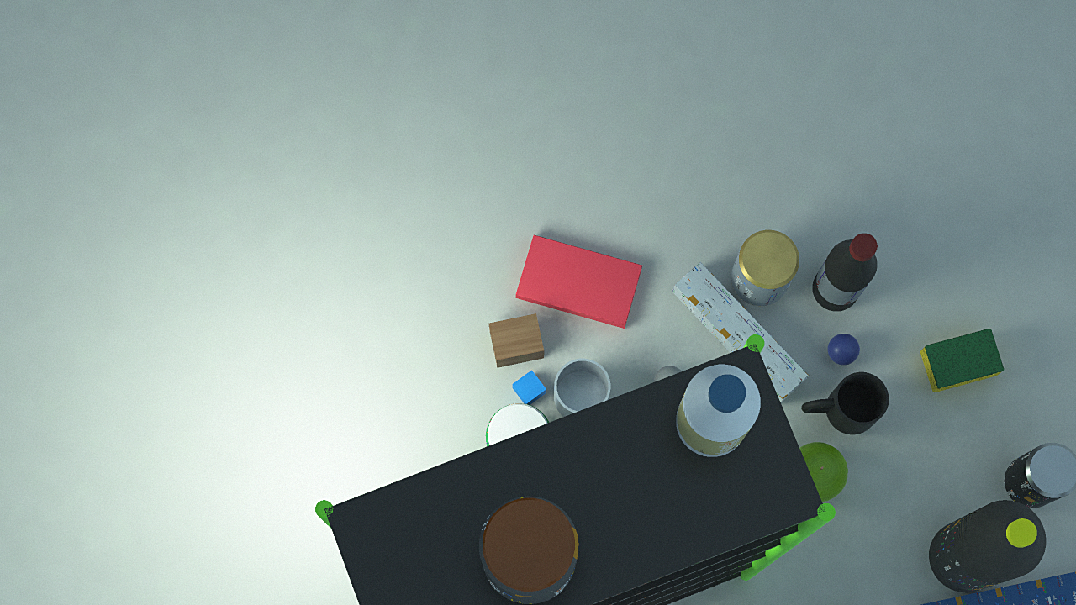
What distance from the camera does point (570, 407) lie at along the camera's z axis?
100.18 inches

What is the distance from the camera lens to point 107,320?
8.437 feet

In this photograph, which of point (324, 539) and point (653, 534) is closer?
point (653, 534)

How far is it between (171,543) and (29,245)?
42.5 centimetres

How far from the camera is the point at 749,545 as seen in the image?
193.9 cm

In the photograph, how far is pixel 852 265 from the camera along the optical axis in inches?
94.29

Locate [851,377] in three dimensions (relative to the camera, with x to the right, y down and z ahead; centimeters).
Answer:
(38.4, 9.2, 248.7)

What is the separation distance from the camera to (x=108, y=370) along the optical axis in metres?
2.558

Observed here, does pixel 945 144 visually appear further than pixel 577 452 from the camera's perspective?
Yes

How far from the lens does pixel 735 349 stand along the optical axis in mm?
2522

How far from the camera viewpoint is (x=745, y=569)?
7.722 ft

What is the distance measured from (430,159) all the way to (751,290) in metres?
0.449

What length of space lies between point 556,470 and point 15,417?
99.3 cm

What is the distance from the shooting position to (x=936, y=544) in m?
2.467

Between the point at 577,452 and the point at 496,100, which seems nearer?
the point at 577,452

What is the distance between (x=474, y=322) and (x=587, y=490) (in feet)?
2.576

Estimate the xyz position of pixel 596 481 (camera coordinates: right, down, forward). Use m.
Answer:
(0.052, 0.159, 1.810)
